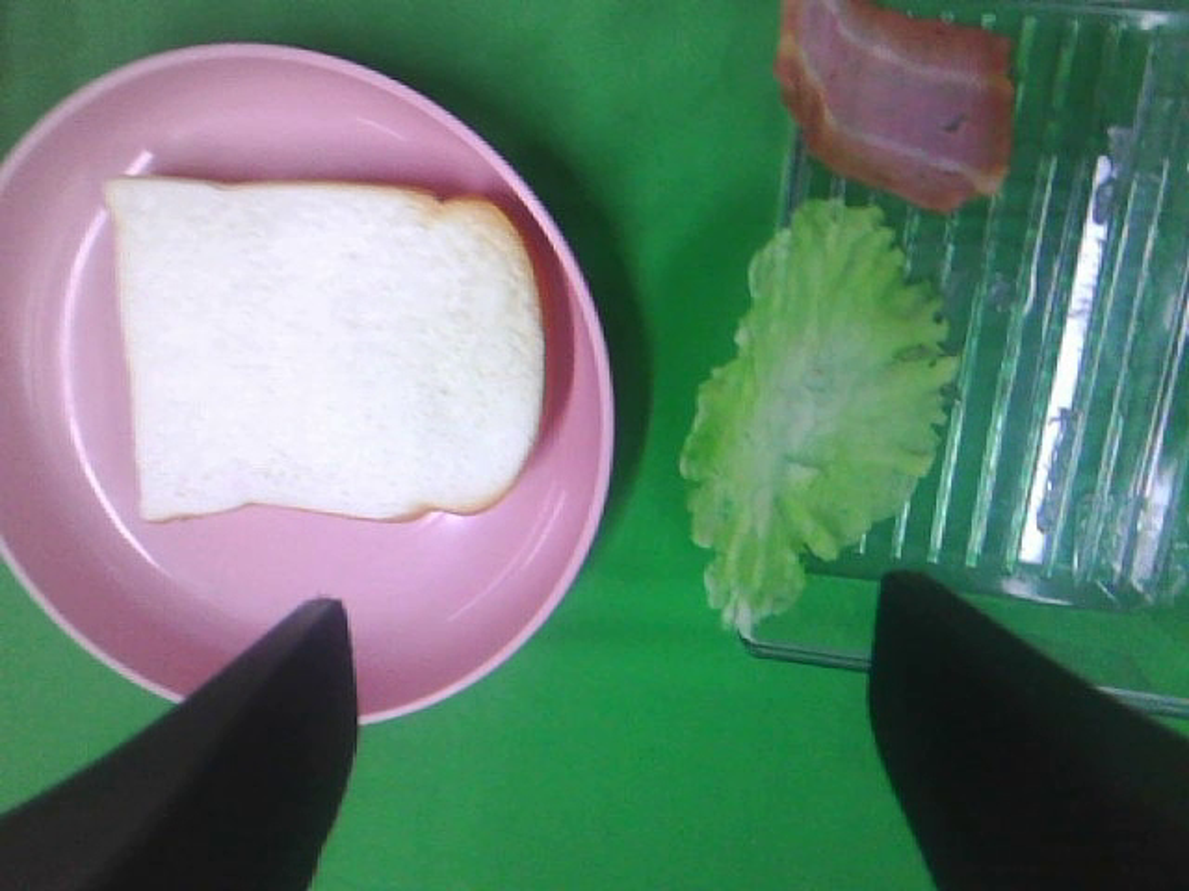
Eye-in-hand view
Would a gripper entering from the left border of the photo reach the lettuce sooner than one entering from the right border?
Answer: no
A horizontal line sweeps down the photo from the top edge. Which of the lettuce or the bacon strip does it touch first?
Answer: the bacon strip
